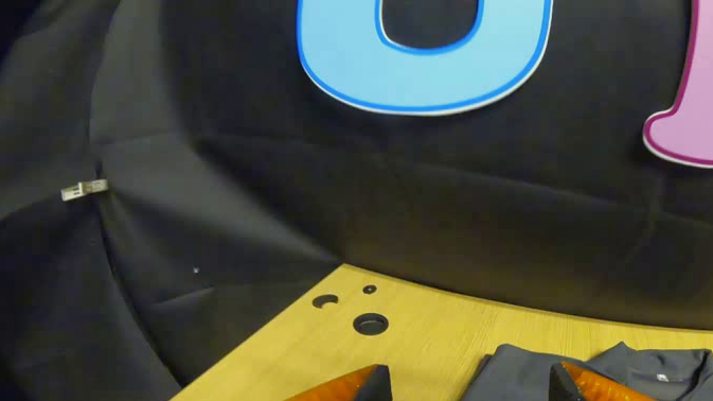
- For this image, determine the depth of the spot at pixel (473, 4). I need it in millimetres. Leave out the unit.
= 270
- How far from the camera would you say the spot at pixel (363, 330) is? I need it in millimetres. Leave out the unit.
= 481
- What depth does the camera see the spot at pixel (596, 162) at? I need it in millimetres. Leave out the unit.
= 280
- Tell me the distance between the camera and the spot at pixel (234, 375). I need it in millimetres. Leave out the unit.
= 409
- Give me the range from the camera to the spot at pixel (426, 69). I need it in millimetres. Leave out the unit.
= 329
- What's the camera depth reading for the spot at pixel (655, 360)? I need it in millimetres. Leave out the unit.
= 286
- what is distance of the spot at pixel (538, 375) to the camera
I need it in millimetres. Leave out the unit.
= 323
